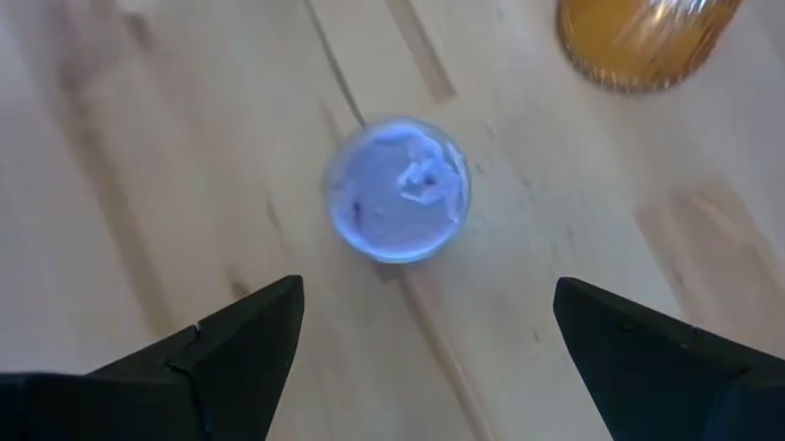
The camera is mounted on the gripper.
To aim directly at the purple holder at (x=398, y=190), the end effector must shift, in its own camera frame, up.
The lateral offset of the purple holder from the gripper fingertips is 1.0 centimetres left.
Relative to the camera, the purple holder sits at a depth of 15.0 centimetres.
